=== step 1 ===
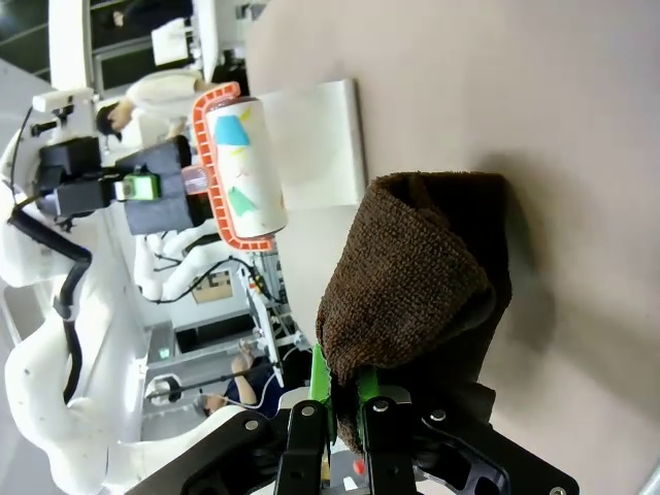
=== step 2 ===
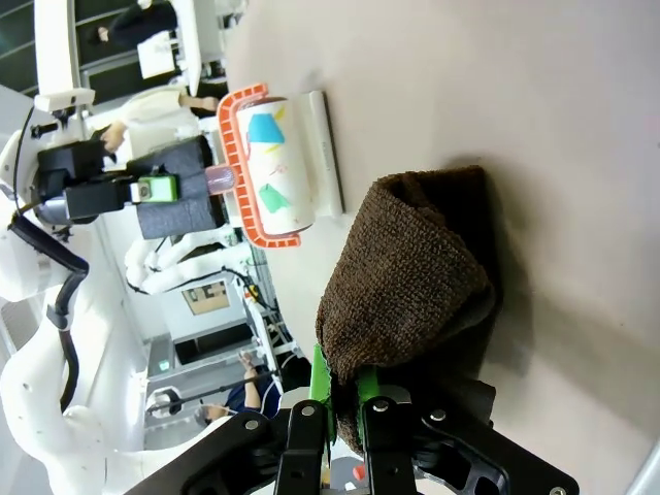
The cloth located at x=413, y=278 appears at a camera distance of 114 millimeters.
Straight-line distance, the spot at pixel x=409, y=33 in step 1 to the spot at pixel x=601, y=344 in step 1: 206 millimeters.
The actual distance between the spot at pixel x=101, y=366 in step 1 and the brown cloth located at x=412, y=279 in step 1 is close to 4246 millimeters.
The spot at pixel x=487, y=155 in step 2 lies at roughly 154 millimeters from the camera.
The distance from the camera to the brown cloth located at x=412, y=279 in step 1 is 113 millimeters.
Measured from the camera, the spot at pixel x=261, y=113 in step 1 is 287 millimeters away.
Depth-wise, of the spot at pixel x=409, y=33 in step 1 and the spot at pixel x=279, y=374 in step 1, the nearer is the spot at pixel x=409, y=33 in step 1.
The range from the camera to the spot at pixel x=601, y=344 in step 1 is 128 millimeters.
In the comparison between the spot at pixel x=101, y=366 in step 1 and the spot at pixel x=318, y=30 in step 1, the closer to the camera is the spot at pixel x=318, y=30 in step 1.
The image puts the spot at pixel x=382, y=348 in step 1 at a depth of 114 millimeters.
